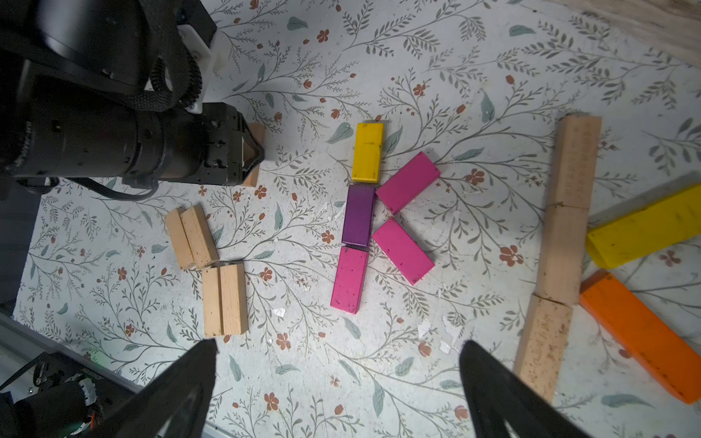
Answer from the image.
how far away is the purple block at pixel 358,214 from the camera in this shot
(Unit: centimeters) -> 26.1 centimeters.
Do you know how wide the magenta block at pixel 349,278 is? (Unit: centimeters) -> 2.9 centimeters.
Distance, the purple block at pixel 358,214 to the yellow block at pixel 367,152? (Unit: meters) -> 0.064 meters.
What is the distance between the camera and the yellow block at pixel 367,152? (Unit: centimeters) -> 26.5 centimeters.
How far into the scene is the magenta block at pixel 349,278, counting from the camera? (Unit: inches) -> 10.1 inches.
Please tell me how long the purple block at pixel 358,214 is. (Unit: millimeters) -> 64 millimeters.
